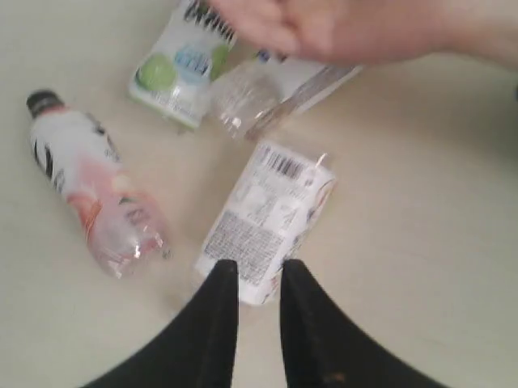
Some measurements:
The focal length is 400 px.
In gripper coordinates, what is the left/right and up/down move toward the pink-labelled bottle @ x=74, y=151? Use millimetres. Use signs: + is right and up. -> (-157, -26)
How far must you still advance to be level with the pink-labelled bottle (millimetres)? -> 235
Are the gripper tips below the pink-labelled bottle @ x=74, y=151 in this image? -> yes
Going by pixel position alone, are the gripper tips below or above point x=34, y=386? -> above
